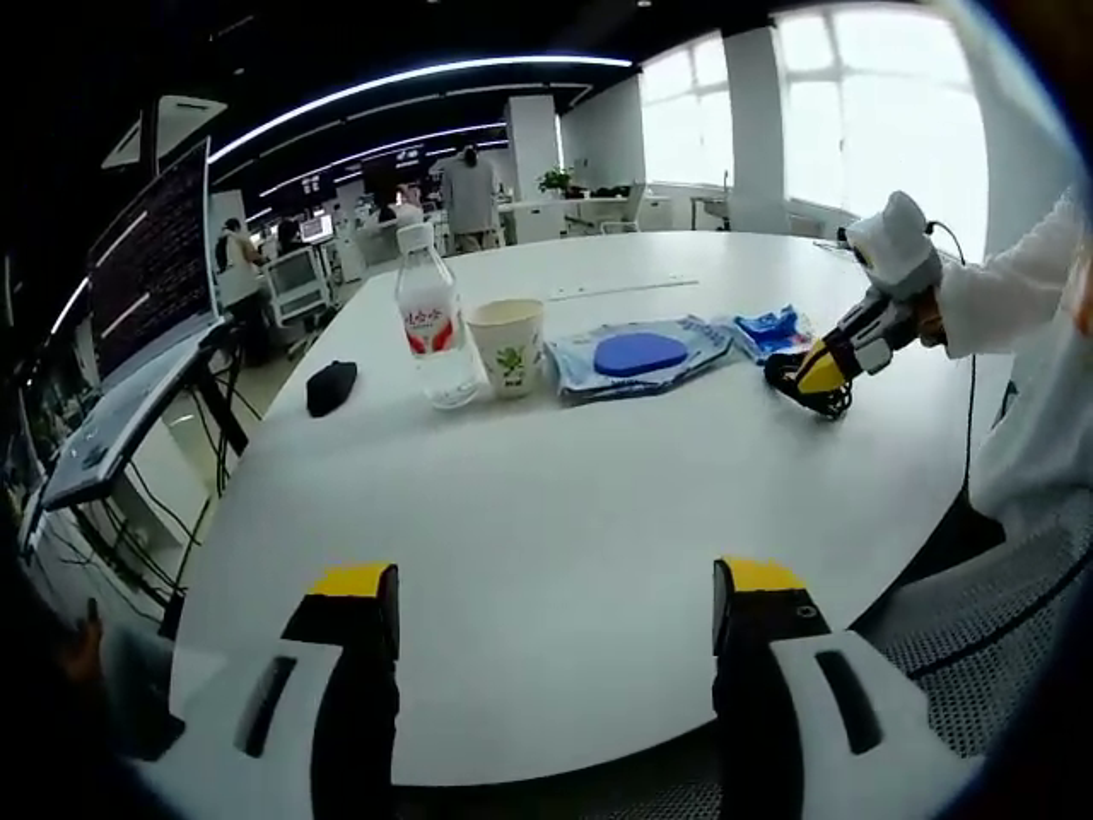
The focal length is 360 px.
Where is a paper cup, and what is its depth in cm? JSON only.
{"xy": [506, 328], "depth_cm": 30.2}
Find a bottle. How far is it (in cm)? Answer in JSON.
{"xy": [427, 294], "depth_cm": 27.9}
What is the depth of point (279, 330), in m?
2.426
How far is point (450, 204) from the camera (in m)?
2.472
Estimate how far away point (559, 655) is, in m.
0.156
